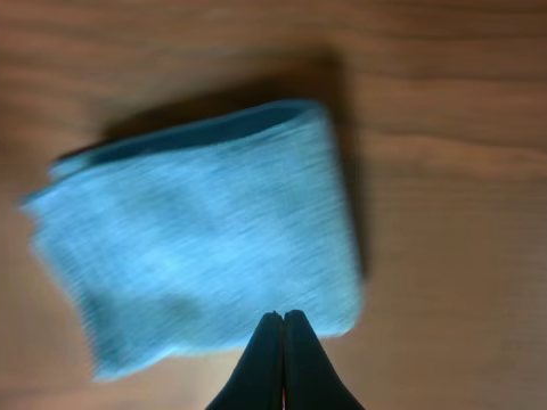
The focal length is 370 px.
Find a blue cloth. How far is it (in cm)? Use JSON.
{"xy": [194, 237], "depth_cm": 17.7}
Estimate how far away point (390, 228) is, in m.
0.198
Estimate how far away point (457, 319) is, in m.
0.220
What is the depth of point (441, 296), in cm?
21.4
